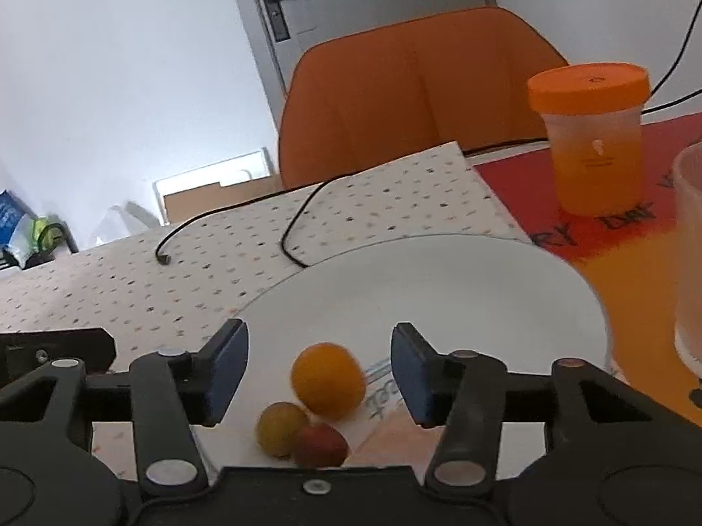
For someone standing behind the camera and facing the same way, is the orange-lidded jar to their right or left of the yellowish fruit at (278,422)?
right

If this picture were rotated 90 degrees clockwise, which of the yellowish fruit at (278,422) or the orange-lidded jar would be further left?
the yellowish fruit

Does the orange-lidded jar lie within pixel columns width / 2 to width?
yes

